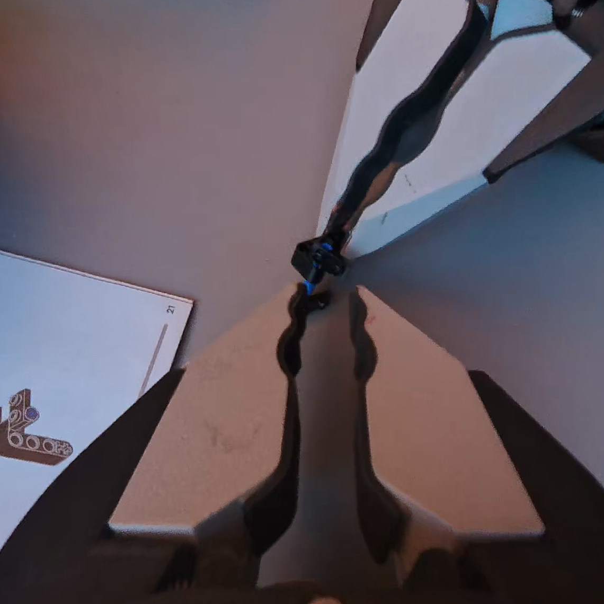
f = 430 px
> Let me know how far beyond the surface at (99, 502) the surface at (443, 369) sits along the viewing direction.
Roughly 1.0 inches.
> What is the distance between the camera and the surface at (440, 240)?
Roughly 8.2 inches.
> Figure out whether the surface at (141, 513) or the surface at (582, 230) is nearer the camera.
The surface at (141, 513).
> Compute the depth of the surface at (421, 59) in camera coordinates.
Roughly 5.7 inches.
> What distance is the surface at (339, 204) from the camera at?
Roughly 6.5 inches.
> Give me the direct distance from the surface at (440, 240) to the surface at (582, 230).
Roughly 3.7 inches.
